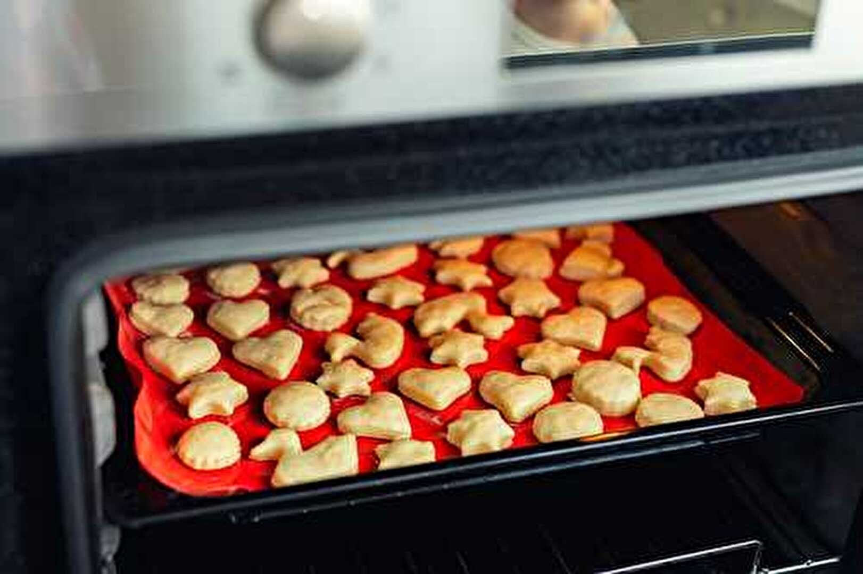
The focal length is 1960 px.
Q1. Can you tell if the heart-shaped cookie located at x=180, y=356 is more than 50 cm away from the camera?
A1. Yes.

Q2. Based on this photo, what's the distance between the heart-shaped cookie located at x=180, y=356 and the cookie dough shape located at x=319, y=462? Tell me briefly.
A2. They're about 12.0 cm apart.

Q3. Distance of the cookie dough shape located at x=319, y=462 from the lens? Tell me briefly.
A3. 112.3 cm.

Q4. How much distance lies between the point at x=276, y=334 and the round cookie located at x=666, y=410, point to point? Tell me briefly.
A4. My estimate is 24.6 cm.

